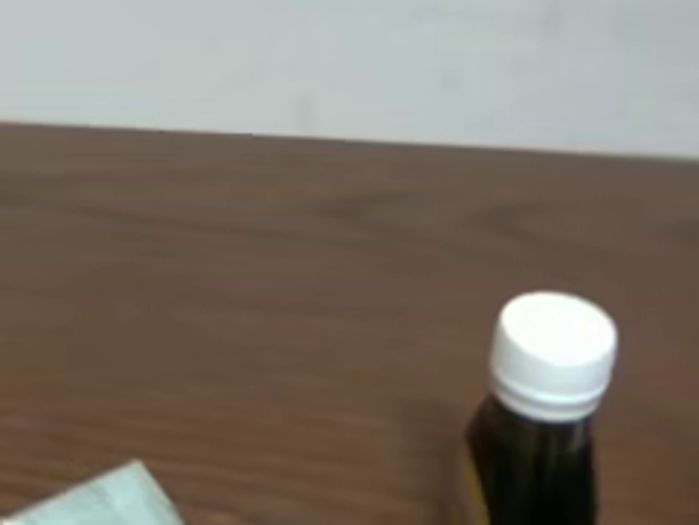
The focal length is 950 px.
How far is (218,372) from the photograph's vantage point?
0.40 meters

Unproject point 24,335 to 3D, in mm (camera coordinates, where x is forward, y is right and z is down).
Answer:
(412, -147, 33)

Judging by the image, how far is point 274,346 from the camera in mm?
416

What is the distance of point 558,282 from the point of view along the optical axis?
47.6cm

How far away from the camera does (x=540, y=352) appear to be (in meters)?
0.23

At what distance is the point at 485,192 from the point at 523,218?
0.109ft

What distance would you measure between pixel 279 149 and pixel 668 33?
0.24m

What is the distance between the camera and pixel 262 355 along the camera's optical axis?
0.41m

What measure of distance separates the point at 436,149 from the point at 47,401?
0.32 metres

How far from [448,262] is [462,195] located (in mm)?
75

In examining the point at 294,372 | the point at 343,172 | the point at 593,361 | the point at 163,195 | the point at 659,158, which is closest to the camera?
the point at 593,361

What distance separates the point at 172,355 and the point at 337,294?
90 millimetres

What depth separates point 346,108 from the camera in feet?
1.98

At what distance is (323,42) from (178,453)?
31.1 centimetres

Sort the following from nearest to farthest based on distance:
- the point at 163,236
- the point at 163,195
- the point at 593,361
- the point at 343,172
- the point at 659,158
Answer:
the point at 593,361, the point at 163,236, the point at 163,195, the point at 343,172, the point at 659,158

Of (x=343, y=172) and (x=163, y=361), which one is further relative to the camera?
(x=343, y=172)

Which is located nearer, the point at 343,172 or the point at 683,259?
the point at 683,259

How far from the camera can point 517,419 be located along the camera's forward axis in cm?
24.3

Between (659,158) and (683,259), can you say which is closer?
(683,259)

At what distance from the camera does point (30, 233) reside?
491 millimetres

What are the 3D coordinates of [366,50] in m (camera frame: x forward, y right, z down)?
(0.581, 0.009, -0.128)

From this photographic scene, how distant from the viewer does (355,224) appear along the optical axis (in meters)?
0.52

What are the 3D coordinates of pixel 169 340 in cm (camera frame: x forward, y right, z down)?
(41.4, -8.1, 3.5)
